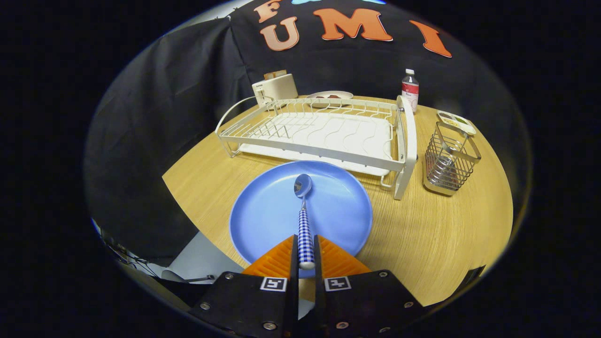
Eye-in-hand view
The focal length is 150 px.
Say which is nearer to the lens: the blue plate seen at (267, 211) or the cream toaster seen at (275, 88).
The blue plate
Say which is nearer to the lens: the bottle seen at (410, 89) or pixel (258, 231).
Pixel (258, 231)
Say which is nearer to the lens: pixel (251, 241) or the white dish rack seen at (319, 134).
Pixel (251, 241)
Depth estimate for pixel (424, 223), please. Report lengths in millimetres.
Roughly 150 millimetres
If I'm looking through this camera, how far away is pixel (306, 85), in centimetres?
Roughly 73.0 centimetres
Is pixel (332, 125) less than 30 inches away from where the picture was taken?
Yes
